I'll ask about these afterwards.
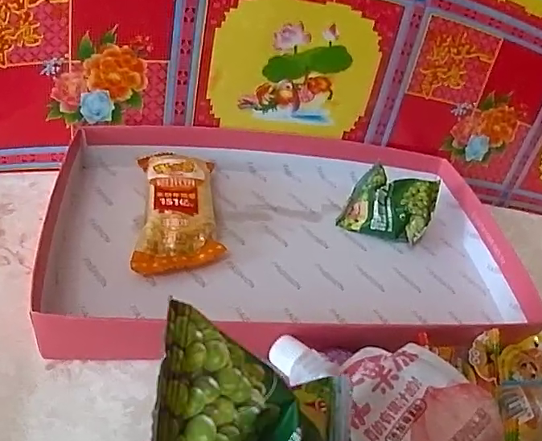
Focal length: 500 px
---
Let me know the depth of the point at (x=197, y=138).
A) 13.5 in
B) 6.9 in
A) 13.5 in
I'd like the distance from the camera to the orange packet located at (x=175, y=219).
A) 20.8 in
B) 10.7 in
B) 10.7 in
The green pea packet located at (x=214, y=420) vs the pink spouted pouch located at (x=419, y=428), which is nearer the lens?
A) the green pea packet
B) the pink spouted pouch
A) the green pea packet
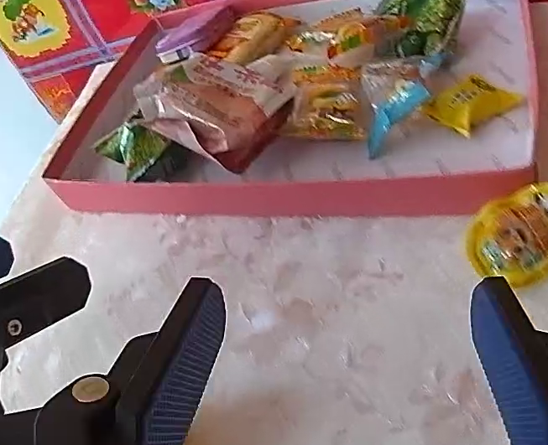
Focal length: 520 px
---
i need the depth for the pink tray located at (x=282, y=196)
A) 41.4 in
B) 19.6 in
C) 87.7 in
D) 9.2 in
D) 9.2 in
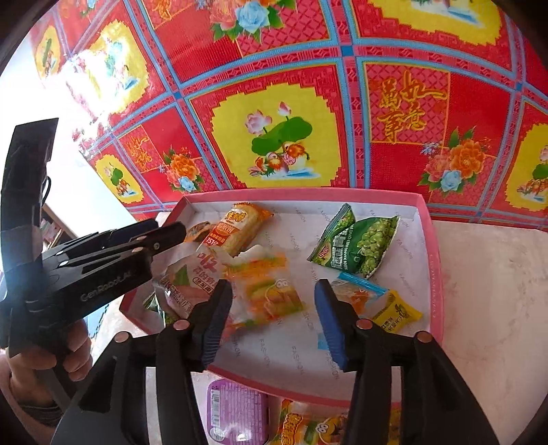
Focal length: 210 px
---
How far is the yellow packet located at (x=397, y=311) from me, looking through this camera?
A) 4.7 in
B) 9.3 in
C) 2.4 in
A) 4.7 in
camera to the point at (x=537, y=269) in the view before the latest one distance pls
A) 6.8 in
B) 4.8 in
A) 6.8 in
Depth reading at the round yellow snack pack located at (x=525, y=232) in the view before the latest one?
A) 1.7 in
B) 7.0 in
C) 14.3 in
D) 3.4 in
B) 7.0 in
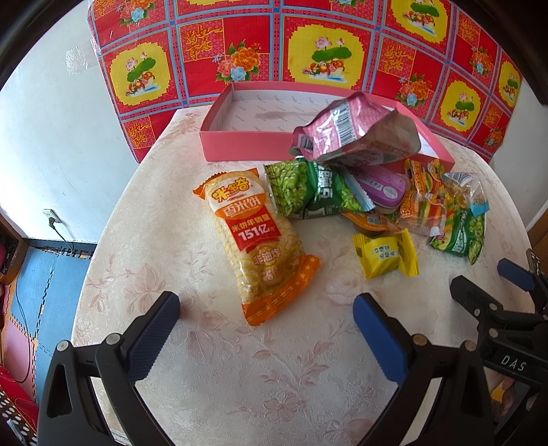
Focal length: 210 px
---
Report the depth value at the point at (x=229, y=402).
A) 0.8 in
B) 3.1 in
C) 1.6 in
B) 3.1 in
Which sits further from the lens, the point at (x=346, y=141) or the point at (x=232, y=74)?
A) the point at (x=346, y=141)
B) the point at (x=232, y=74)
B) the point at (x=232, y=74)
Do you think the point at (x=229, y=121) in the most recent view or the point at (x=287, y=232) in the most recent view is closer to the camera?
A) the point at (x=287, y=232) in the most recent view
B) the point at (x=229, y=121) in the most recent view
A) the point at (x=287, y=232) in the most recent view
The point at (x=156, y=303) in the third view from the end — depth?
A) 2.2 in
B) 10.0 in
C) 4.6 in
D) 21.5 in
B) 10.0 in
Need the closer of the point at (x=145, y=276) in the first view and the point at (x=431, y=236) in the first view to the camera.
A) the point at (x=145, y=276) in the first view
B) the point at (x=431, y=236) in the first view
A) the point at (x=145, y=276) in the first view
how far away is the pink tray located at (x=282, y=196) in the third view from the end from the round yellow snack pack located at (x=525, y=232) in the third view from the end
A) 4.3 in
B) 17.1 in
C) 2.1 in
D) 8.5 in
A) 4.3 in
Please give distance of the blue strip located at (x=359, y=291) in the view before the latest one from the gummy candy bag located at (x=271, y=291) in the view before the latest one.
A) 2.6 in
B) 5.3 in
A) 2.6 in
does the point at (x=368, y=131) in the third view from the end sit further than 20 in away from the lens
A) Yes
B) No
B) No
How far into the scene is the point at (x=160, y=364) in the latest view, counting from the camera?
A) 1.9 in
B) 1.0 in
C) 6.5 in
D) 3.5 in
D) 3.5 in
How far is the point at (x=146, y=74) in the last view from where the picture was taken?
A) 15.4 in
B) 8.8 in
B) 8.8 in
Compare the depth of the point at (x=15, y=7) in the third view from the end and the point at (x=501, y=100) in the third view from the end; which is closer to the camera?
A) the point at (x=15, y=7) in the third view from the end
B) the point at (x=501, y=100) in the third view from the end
B) the point at (x=501, y=100) in the third view from the end
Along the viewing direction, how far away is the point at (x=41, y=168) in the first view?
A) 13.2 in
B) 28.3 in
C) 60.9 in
A) 13.2 in
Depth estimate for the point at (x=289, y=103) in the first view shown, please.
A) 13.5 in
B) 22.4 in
A) 13.5 in
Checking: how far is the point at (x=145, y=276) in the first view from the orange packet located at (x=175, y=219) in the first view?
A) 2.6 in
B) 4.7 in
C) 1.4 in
C) 1.4 in
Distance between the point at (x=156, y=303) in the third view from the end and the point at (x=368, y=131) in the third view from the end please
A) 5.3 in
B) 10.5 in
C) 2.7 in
A) 5.3 in
